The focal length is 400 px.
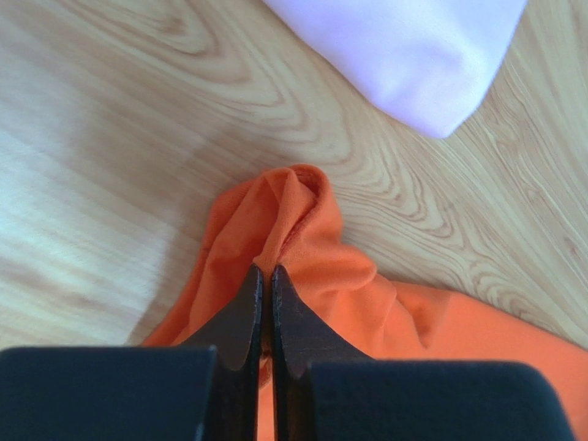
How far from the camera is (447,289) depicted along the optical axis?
28.1 cm

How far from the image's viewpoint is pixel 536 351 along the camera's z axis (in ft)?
1.166

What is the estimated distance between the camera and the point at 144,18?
0.490 ft

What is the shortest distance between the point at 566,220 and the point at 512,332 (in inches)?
3.86

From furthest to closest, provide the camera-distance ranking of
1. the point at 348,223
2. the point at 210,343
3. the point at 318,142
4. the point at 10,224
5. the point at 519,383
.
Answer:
the point at 348,223 → the point at 318,142 → the point at 10,224 → the point at 210,343 → the point at 519,383

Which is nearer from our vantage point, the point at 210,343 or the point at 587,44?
the point at 210,343

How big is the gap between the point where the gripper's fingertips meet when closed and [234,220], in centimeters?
3.1

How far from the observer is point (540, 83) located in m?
0.259

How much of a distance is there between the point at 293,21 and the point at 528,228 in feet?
0.787

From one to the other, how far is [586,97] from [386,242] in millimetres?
180

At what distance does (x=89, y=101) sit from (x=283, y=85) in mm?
83

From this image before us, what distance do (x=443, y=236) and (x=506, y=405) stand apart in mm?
244

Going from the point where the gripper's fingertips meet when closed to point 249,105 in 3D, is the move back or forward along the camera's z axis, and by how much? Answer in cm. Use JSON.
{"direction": "forward", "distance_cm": 3.0}

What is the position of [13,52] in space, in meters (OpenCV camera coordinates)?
(-0.099, -0.059, 0.134)

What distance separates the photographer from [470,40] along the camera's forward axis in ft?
0.591

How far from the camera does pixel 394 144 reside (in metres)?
0.222

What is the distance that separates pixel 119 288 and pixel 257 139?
0.093 meters

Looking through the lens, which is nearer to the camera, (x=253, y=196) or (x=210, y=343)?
(x=210, y=343)

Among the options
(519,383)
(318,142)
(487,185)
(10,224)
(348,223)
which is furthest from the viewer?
(487,185)

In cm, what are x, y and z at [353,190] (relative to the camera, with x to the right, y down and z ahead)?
(3.2, -1.6, 21.9)

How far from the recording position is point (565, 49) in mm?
260

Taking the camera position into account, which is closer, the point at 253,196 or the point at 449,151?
the point at 253,196

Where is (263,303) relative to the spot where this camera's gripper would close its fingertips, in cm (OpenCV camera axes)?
(0.1, 0.3, -3.5)

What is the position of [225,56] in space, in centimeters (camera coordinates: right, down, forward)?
(-2.9, -7.0, 16.7)

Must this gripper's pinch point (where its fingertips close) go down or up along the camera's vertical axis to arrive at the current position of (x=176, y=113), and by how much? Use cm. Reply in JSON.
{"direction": "up", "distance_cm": 6.6}

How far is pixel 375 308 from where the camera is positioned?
0.727ft

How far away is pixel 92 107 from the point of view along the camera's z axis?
0.150m
